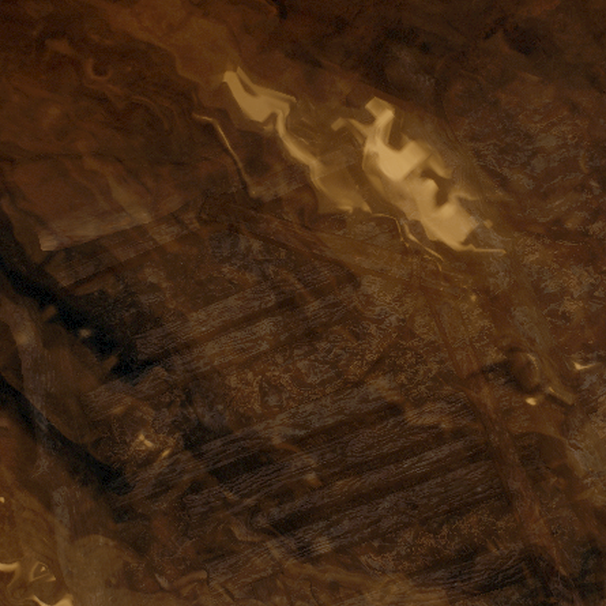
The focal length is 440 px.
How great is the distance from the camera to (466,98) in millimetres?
3495

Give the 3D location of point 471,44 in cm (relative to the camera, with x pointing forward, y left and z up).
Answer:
(325, -133, 204)

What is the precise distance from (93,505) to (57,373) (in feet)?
3.34

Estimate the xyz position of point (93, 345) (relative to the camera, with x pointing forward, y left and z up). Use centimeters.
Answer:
(414, 187, -37)

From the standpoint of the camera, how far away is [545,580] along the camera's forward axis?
262 cm

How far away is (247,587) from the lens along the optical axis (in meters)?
3.89

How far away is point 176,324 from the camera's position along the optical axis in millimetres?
3564

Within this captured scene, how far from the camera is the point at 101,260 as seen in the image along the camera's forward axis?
3.55 meters

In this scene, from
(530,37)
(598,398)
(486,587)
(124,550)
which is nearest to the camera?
(486,587)

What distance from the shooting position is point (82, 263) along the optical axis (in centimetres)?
358

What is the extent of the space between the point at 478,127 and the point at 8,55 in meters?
3.21

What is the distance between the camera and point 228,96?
10.0ft

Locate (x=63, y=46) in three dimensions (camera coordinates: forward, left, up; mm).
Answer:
(2235, 1175, 1273)

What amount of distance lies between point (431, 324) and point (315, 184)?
147 centimetres

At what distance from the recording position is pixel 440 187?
9.88 ft

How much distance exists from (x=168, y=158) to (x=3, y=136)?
41.1 inches

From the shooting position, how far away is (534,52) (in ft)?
10.4

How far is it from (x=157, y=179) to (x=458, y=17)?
105 inches

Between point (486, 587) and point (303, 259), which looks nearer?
point (486, 587)

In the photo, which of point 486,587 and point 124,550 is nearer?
point 486,587

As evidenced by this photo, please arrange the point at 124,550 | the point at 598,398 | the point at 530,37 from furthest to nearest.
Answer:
the point at 124,550 > the point at 598,398 > the point at 530,37

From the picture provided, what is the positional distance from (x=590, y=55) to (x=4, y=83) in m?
3.78
